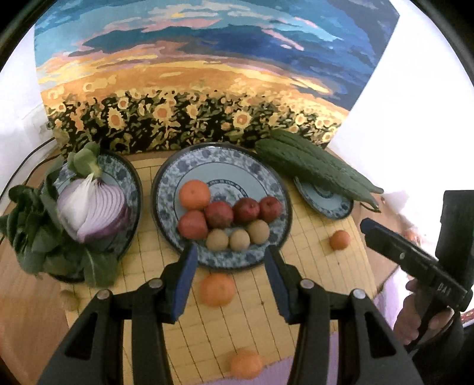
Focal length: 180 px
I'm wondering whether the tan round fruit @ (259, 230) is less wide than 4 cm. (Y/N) Y
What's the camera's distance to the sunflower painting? Maybe 14.1 cm.
